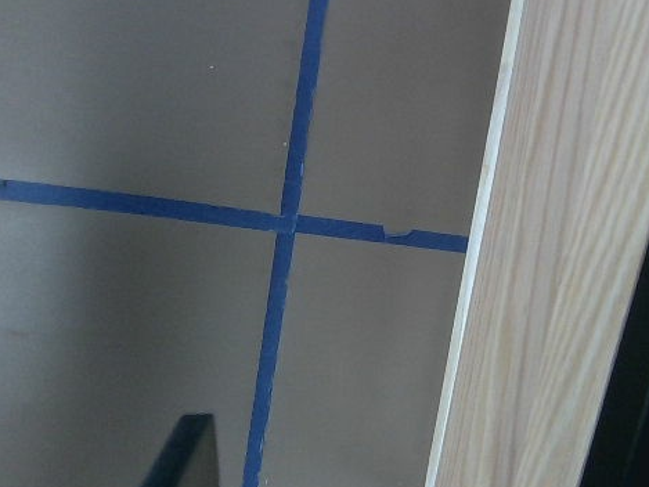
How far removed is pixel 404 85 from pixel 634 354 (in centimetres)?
26.4

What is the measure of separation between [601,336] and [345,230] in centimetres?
15.6

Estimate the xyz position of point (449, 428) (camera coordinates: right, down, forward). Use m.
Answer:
(0.072, 0.107, 0.369)

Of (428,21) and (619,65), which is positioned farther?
(428,21)

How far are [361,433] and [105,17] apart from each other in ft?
0.855

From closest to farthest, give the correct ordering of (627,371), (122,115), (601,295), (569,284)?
1. (627,371)
2. (601,295)
3. (569,284)
4. (122,115)

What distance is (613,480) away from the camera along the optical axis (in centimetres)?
10.5

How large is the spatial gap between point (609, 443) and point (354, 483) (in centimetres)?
30.1

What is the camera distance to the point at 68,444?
35.2 cm

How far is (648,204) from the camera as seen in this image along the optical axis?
219mm

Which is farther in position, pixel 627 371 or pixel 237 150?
pixel 237 150

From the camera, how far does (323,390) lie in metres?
0.371

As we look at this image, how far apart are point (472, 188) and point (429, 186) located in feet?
0.085

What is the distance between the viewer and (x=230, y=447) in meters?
0.368

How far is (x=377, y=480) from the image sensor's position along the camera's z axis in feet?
1.273

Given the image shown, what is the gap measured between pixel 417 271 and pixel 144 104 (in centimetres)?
16.9

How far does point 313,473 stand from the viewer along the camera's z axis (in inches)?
14.96

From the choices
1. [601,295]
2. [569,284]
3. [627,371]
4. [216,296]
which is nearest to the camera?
[627,371]

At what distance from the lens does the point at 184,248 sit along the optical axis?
0.343 meters

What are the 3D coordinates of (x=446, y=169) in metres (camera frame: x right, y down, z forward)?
(0.068, -0.041, 0.360)

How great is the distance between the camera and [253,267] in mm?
351

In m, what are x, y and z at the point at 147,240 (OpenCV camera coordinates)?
(-0.091, -0.002, 0.339)

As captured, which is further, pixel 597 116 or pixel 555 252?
pixel 555 252
